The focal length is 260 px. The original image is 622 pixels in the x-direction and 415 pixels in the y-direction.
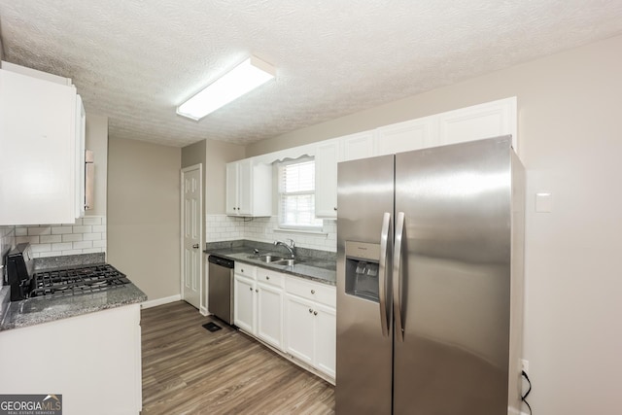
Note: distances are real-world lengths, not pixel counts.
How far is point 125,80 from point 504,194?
2656mm

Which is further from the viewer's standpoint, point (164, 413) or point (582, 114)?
point (164, 413)

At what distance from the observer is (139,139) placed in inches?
152

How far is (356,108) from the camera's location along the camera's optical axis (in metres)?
2.69

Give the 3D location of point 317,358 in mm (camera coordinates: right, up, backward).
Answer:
(56, -1327, -2326)

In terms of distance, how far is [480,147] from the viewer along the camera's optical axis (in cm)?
128

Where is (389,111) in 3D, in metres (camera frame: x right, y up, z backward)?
(0.75, 0.92, -2.54)

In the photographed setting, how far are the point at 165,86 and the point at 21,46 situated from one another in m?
0.80

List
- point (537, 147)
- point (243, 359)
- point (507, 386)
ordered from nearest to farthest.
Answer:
point (507, 386) < point (537, 147) < point (243, 359)

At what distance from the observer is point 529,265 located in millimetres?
1810

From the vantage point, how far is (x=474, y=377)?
4.16 feet

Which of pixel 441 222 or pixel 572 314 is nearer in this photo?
pixel 441 222

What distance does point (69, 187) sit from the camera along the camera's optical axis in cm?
161

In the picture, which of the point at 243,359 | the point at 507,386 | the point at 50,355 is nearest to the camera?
the point at 507,386

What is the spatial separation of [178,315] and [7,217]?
2.76 meters

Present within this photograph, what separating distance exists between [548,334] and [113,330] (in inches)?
111

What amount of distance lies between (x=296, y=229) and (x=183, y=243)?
2.17m

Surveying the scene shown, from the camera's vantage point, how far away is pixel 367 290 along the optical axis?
1.76 meters

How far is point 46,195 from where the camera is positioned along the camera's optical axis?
1535 millimetres

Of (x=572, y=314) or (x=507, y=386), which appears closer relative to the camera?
(x=507, y=386)

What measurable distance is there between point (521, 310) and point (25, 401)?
9.78ft

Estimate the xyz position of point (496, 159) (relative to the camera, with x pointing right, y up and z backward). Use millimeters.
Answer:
(868, 223, -1238)

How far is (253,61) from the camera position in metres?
1.73
